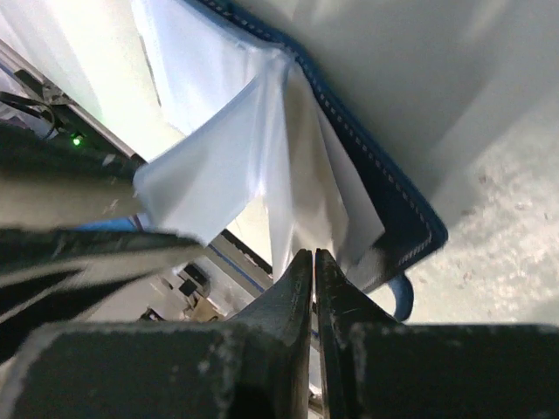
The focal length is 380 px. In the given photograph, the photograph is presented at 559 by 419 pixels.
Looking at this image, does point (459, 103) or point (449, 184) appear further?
point (449, 184)

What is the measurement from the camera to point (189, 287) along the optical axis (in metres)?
0.793

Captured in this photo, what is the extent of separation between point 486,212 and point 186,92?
0.437 ft

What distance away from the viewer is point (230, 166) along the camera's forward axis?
134mm

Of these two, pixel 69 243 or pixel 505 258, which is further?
pixel 505 258

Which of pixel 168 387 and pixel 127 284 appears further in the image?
pixel 127 284

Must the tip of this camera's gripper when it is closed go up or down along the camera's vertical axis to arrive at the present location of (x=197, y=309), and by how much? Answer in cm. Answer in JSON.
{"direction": "down", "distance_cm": 24.1}

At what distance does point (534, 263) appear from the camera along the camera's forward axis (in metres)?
0.117

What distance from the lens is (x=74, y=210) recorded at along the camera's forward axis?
12.5cm

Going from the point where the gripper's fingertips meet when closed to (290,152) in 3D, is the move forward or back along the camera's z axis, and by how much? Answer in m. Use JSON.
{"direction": "back", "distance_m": 0.032}

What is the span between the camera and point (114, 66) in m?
0.239

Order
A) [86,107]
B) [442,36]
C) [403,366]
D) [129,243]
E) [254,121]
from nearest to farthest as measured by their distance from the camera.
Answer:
[403,366], [442,36], [129,243], [254,121], [86,107]

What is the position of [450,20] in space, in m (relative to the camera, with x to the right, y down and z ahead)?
(0.039, -0.044, 0.083)

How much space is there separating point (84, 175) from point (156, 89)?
11.5 cm

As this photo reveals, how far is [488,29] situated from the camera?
78 millimetres

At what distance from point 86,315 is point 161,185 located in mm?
50

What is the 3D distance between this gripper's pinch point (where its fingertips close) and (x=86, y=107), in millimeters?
297

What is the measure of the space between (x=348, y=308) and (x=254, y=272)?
0.969 ft

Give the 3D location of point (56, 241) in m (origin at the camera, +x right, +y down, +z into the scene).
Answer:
(-0.054, 0.008, 0.097)

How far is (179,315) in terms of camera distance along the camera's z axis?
1.056 metres

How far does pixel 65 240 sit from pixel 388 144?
0.324 feet

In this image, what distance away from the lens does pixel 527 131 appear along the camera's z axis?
3.46 inches

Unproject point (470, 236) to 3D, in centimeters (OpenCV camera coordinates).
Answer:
(6.9, 1.0, 13.0)

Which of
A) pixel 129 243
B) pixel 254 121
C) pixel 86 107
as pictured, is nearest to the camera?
pixel 129 243

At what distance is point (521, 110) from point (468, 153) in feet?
0.069

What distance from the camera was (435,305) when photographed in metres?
0.185

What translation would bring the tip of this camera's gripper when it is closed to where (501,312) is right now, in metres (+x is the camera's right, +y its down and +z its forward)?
(0.081, 0.026, 0.002)
